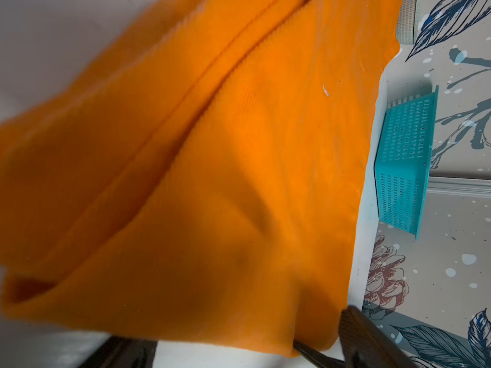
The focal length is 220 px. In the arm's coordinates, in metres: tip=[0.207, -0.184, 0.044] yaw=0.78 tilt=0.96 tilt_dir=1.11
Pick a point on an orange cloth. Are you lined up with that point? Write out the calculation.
Orange cloth: pixel (228, 171)
Going straight down, the gripper lands at: (224, 299)
Offset right in the image ≈ 0.005 m
Offset up in the image ≈ 0.057 m
Image right, in the arm's axes = (cos(yaw), sin(yaw)) = (cos(0.78), sin(0.78)) = (0.711, 0.703)
Image up, in the arm's axes = (-sin(yaw), cos(yaw)) = (-0.703, 0.711)
Move = offset right × image right + offset up × image up = 0.005 × (0.711, 0.703) + 0.057 × (-0.703, 0.711) = (-0.037, 0.044) m
Goal = tip + move = (0.207, -0.184) + (-0.037, 0.044) = (0.170, -0.140) m
Distance to move = √((-0.037)² + 0.044²) = 0.057 m
Lined up (within 0.02 m)? 0.057 ≥ 0.02, so no
